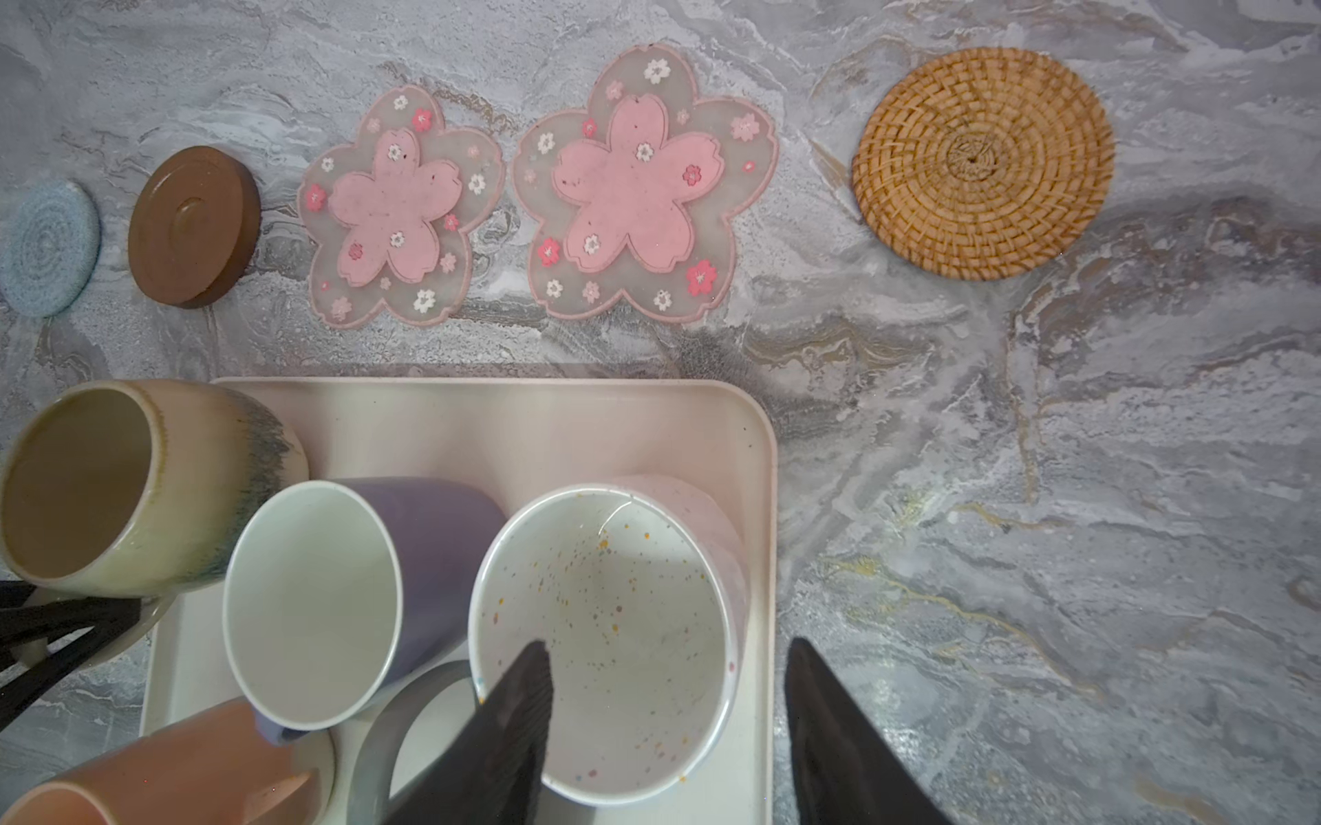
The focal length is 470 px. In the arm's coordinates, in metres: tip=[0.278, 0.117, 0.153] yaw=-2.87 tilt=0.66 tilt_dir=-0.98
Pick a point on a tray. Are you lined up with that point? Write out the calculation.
Tray: pixel (520, 439)
Going straight down, the gripper lands at: (726, 555)
Offset right in the image ≈ -0.113 m
Offset up in the image ≈ 0.055 m
Image right, in the arm's axes = (cos(yaw), sin(yaw)) = (cos(-2.87), sin(-2.87)) = (-0.963, -0.268)
Image up, in the arm's axes = (-sin(yaw), cos(yaw)) = (0.268, -0.963)
Move = offset right × image right + offset up × image up = -0.113 × (-0.963, -0.268) + 0.055 × (0.268, -0.963) = (0.124, -0.023) m
Target = tip + move = (0.278, 0.117) + (0.124, -0.023) = (0.402, 0.094) m
Distance to move = √(0.124² + (-0.023)²) = 0.126 m
Lined up (within 0.02 m)? 0.126 ≥ 0.02, so no
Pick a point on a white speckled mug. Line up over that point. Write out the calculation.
White speckled mug: pixel (612, 574)
Going straight down, the gripper lands at: (726, 555)
Offset right in the image ≈ -0.057 m
Offset up in the image ≈ -0.009 m
Image right, in the arm's axes = (cos(yaw), sin(yaw)) = (cos(-2.87), sin(-2.87)) = (-0.963, -0.268)
Image up, in the arm's axes = (-sin(yaw), cos(yaw)) = (0.268, -0.963)
Move = offset right × image right + offset up × image up = -0.057 × (-0.963, -0.268) + (-0.009) × (0.268, -0.963) = (0.052, 0.024) m
Target = tip + move = (0.278, 0.117) + (0.052, 0.024) = (0.330, 0.141) m
Distance to move = √(0.052² + 0.024²) = 0.057 m
Lined up already (within 0.02 m)? 0.057 ≥ 0.02, so no
